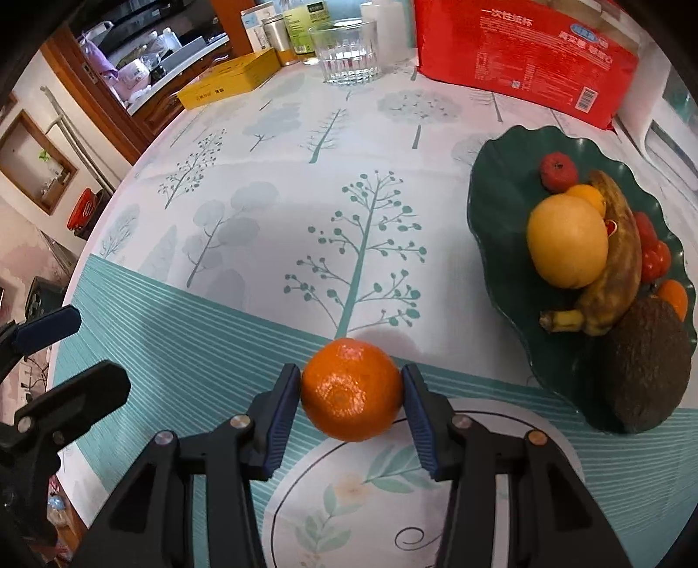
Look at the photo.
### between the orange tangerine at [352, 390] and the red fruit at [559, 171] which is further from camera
The red fruit is the more distant one.

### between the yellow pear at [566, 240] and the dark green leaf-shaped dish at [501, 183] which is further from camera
The dark green leaf-shaped dish is the more distant one.

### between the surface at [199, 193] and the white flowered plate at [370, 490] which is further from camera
The surface at [199, 193] is the more distant one.

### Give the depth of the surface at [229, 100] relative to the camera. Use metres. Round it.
Somewhere near 0.31 m.

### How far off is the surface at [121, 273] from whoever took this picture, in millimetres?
The depth is 209 mm.

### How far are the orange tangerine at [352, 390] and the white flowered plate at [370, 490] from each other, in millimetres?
About 67 mm.

